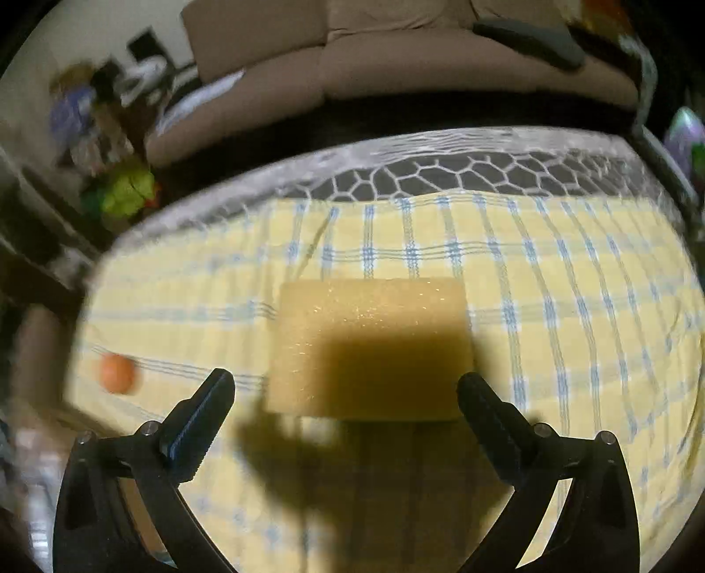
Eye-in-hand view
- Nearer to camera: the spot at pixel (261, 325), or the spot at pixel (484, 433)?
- the spot at pixel (484, 433)
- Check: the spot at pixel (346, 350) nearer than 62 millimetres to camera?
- no
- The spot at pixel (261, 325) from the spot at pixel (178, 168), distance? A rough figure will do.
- 810 millimetres
